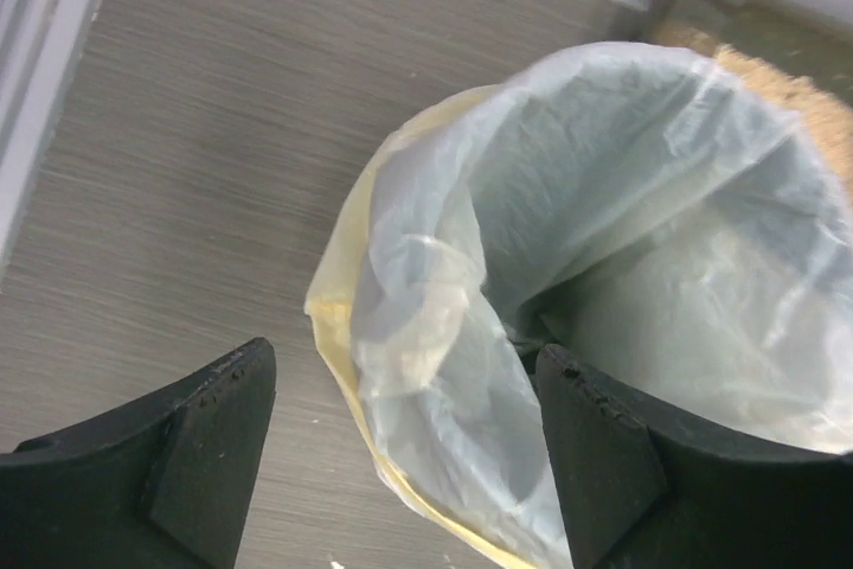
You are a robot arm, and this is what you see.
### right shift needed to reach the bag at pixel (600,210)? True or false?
True.

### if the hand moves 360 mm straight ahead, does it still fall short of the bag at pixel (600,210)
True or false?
False.

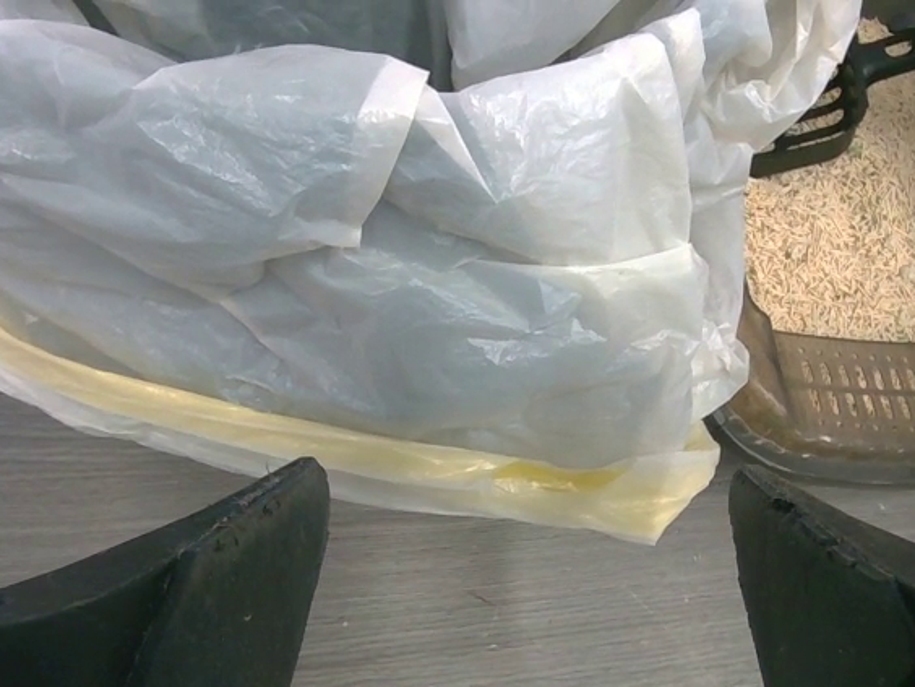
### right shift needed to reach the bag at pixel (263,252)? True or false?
False.

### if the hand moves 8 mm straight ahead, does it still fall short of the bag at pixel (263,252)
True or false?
True.

